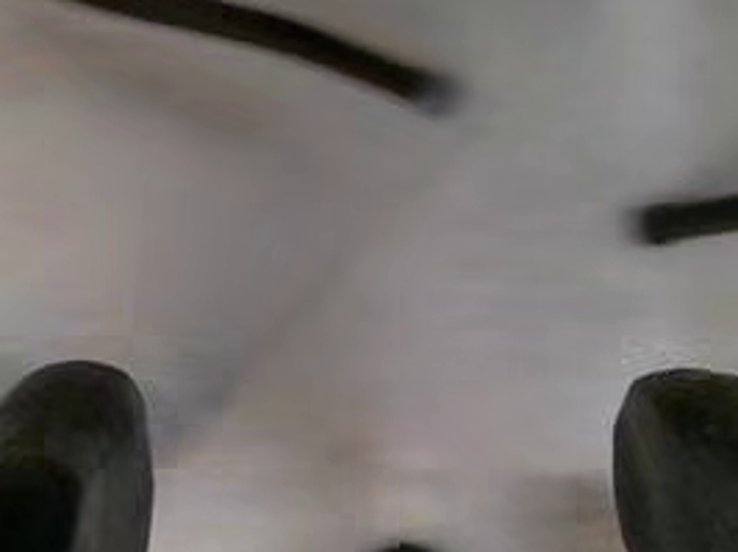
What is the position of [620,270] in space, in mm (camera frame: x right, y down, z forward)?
(141, -2, 662)

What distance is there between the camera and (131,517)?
8.8cm

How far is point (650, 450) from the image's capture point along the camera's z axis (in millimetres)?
99

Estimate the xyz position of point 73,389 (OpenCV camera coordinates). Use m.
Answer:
(-0.024, 0.009, 0.088)

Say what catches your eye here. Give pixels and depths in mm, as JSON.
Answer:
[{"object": "table", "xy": [170, 4], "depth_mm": 590}]

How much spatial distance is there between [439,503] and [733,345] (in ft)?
0.61

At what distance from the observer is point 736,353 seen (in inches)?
25.75

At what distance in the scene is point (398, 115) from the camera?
69.8 centimetres

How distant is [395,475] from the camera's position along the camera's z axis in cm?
63.6

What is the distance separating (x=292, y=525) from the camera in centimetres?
63.1

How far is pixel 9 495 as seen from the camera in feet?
0.22

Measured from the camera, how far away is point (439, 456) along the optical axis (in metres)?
0.64
